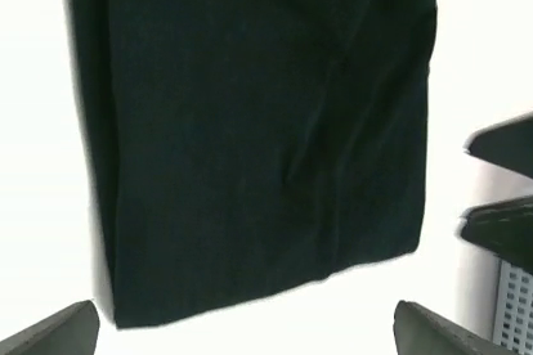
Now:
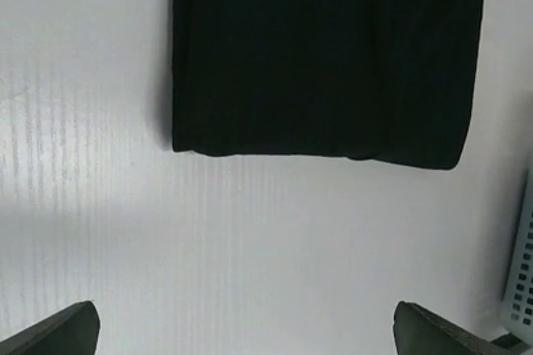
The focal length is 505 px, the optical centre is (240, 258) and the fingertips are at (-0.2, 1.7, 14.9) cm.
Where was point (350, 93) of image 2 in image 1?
[294, 224]
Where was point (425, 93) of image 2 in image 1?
[373, 195]
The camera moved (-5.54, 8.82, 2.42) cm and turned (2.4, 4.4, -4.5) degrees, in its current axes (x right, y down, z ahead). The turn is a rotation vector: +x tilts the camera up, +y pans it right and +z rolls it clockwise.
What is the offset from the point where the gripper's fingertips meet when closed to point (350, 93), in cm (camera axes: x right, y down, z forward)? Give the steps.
Same point in image 1: (294, 224)
Lens distortion: small
Without the rotation = (294, 224) rotated by (-2.4, -4.4, 4.5) degrees = (257, 248)
Parallax in y = 248 − 93 = 155 px
Pixels from centre = 248 − 258 = -10 px
Depth = (focal length × move down − pixels from centre × move ahead) ÷ parallax = (505 × 8.82 − (-10) × 2.42) ÷ 155 = (4454.1 − (-24.2)) ÷ 155 = 4478.3 ÷ 155 = 28.9 cm
Right of the camera ≈ 6.4 cm
Down from the camera ≈ -9.5 cm
From the fingertips = (right, down, depth) − fingertips = (6.4, -9.5, 28.9) − (-0.2, 1.7, 14.9) = (6.6, -11.2, 14.0) cm
Between the fingers? no
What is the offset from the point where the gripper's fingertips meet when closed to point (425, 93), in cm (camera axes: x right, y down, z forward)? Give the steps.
Same point in image 1: (373, 195)
Lens distortion: small
Without the rotation = (373, 195) rotated by (-2.4, -4.4, 4.5) degrees = (335, 226)
Parallax in y = 226 − 93 = 133 px
Pixels from centre = 226 − 258 = -32 px
Depth = (focal length × move down − pixels from centre × move ahead) ÷ parallax = (505 × 8.82 − (-32) × 2.42) ÷ 133 = (4454.1 − (-77.44)) ÷ 133 = 4531.54 ÷ 133 = 34.1 cm
Right of the camera ≈ 12.7 cm
Down from the camera ≈ -11.3 cm
From the fingertips = (right, down, depth) − fingertips = (12.7, -11.3, 34.1) − (-0.2, 1.7, 14.9) = (12.9, -13.0, 19.2) cm
Between the fingers? no
